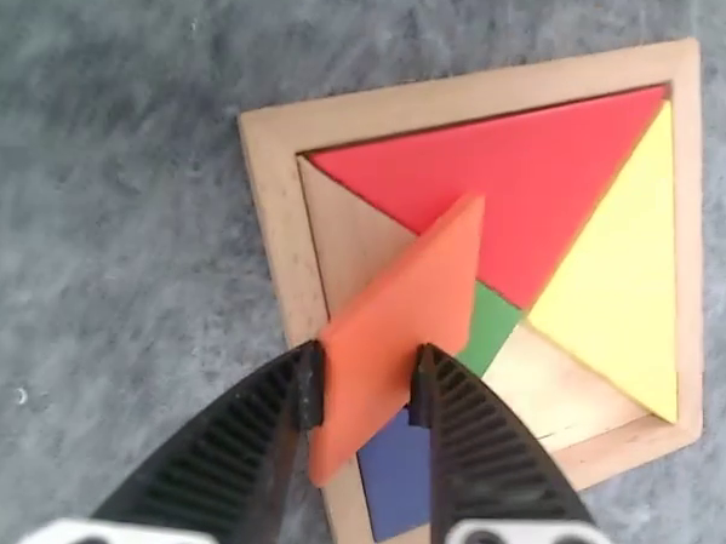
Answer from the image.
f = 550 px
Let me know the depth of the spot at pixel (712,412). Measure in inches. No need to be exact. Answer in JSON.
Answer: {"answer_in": 7}
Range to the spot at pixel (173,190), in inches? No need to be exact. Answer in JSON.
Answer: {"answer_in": 4}
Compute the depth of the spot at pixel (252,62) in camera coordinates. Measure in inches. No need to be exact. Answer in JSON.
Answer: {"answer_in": 4}
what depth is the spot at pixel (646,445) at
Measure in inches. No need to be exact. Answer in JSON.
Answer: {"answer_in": 7}
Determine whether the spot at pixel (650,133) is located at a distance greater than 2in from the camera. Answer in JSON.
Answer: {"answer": true}
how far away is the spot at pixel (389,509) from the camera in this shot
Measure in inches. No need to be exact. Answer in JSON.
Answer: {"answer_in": 6}
